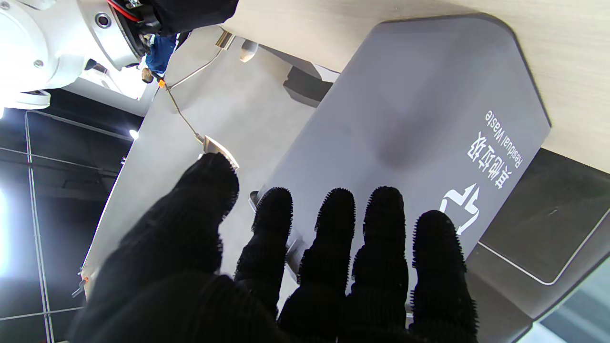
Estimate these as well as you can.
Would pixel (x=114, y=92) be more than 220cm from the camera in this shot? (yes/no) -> yes
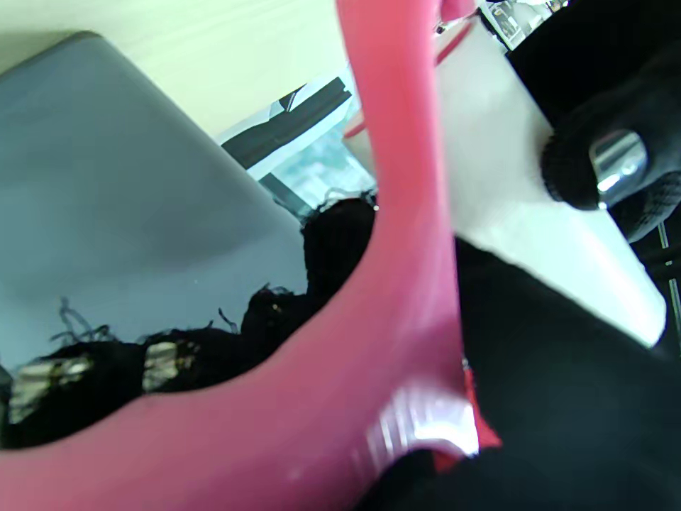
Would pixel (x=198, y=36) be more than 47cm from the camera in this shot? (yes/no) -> no
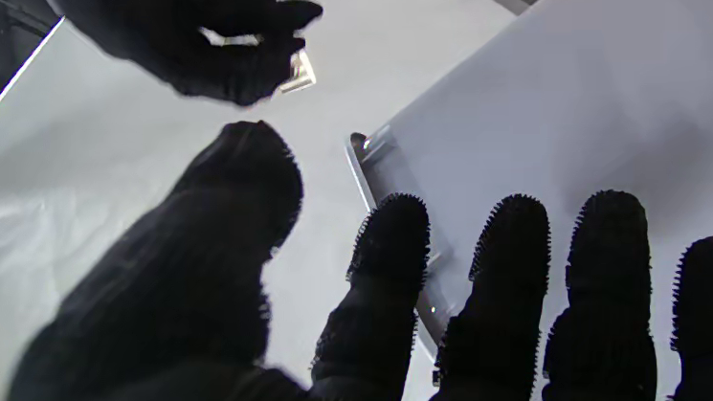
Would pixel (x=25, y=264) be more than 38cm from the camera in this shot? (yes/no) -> yes
